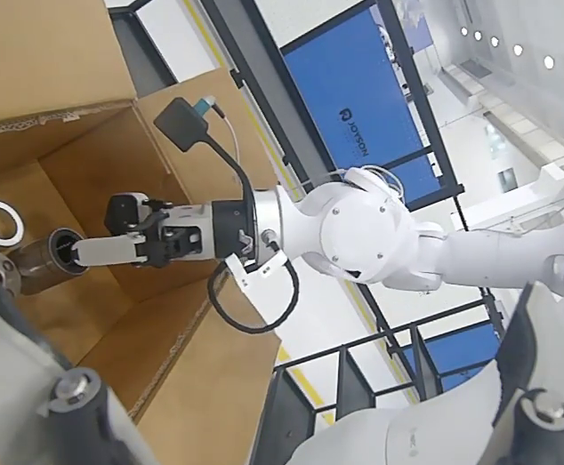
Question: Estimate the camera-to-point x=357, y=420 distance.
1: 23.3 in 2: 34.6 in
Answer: 1

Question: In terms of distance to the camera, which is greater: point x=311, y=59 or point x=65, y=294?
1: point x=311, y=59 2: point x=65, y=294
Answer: 1

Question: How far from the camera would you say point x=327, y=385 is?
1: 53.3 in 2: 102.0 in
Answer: 2

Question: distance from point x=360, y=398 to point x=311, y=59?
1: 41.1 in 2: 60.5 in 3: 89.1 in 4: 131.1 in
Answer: 3

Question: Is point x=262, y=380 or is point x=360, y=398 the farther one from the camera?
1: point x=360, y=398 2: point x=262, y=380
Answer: 1

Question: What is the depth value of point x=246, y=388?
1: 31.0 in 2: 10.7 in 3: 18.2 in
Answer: 3

